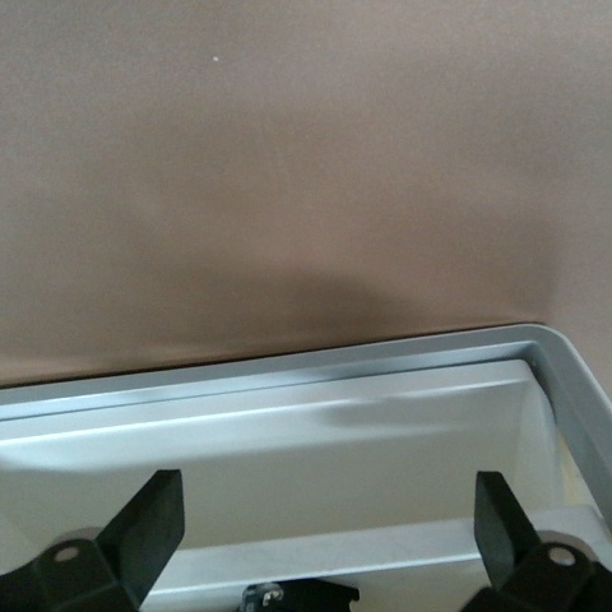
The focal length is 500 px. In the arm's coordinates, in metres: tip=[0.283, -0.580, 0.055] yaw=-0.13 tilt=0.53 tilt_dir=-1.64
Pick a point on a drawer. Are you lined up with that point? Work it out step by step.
Drawer: at (329, 421)
Where the gripper would land: (328, 498)
Offset right in the image ≈ -0.001 m
Offset up in the image ≈ -0.010 m (measured parallel to the ground, though from here the point appears above the landing spot)
Image right, in the arm's axes = (cos(yaw), sin(yaw)) = (cos(-0.13), sin(-0.13)) = (0.992, -0.130)
Image up, in the arm's axes = (-sin(yaw), cos(yaw)) = (0.130, 0.992)
Move = offset right * image right + offset up * image up = -0.001 * (0.992, -0.130) + (-0.010) * (0.130, 0.992) = (-0.002, -0.010) m
Goal = tip + move = (0.283, -0.580) + (-0.002, -0.010) = (0.281, -0.590) m
Length of the move = sqrt((-0.002)^2 + (-0.010)^2) = 0.010 m
Lined up (within 0.02 m)? 0.010 < 0.02, so yes
